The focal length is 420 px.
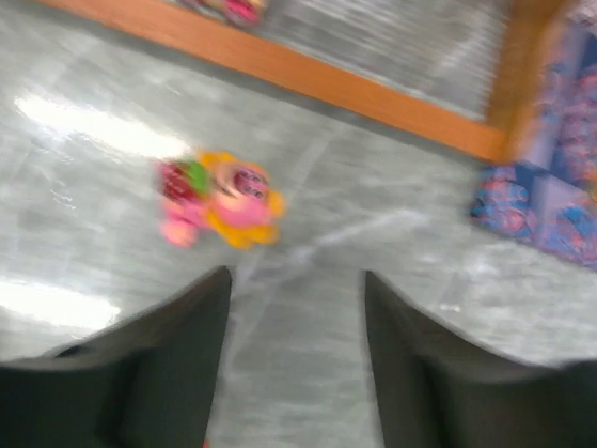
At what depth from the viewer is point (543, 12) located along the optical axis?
26.0cm

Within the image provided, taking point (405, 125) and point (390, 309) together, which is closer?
point (390, 309)

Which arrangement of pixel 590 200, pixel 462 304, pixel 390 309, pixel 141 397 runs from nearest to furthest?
pixel 141 397 < pixel 390 309 < pixel 462 304 < pixel 590 200

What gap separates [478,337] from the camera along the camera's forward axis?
0.305 metres

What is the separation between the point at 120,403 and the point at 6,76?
220 millimetres

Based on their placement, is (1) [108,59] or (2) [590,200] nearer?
(1) [108,59]

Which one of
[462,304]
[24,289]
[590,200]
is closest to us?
[24,289]

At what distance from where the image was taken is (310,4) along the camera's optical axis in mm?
253

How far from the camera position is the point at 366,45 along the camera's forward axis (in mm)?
263

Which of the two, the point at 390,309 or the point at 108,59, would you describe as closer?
the point at 390,309

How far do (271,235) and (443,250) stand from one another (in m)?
0.126

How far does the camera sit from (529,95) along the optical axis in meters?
0.255

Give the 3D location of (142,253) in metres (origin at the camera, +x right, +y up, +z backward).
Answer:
(-0.088, -0.017, -0.238)

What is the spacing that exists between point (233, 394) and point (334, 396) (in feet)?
0.223

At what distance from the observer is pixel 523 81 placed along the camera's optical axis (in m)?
0.262

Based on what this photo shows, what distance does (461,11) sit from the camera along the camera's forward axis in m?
0.280

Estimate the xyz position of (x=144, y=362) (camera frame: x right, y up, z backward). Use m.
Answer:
(-0.026, -0.023, -0.070)

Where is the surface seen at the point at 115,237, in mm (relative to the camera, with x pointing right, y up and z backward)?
(-101, -8, -234)

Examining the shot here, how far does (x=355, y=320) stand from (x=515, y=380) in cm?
24.1

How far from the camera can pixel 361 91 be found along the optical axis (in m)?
0.240

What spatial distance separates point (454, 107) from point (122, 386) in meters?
0.279

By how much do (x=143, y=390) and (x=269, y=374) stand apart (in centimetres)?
20.6

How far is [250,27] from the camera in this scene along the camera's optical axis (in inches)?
9.60
